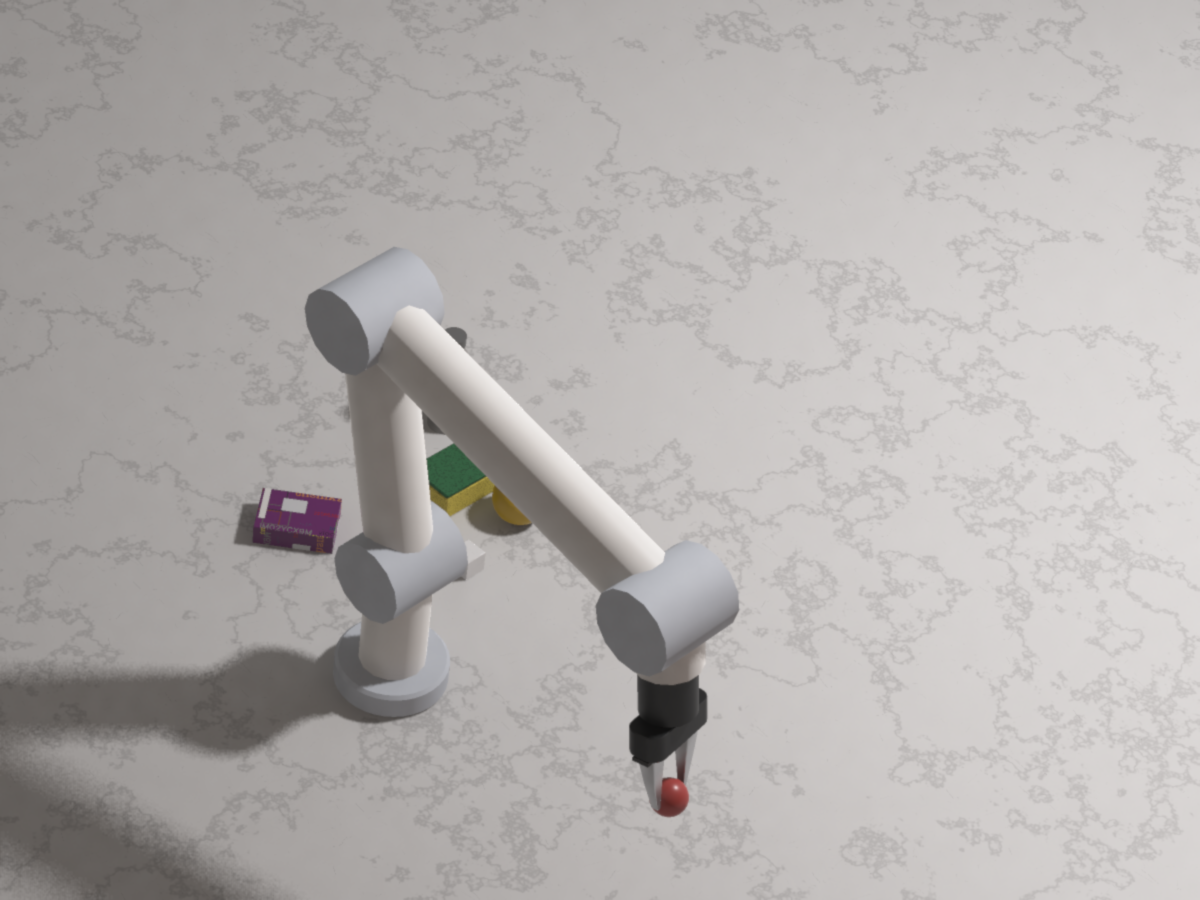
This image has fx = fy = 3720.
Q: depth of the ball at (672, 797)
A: 3.94 m.
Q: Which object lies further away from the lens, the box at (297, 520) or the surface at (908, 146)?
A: The surface at (908, 146) is deeper.
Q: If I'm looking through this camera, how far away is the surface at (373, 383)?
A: The surface at (373, 383) sits about 3.95 m away.
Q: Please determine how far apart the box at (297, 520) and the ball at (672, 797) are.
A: Around 0.69 m.
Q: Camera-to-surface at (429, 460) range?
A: About 4.46 m from the camera.
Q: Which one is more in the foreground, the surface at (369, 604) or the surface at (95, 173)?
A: the surface at (369, 604)
